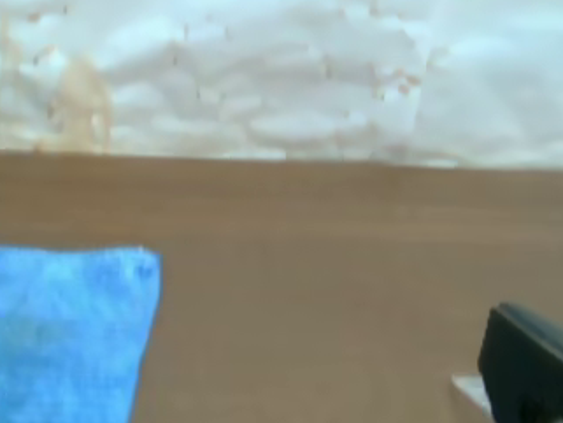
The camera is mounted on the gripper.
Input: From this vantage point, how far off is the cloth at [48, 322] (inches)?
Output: around 17.2in
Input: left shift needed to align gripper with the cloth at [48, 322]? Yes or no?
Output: yes
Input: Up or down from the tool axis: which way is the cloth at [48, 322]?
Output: down
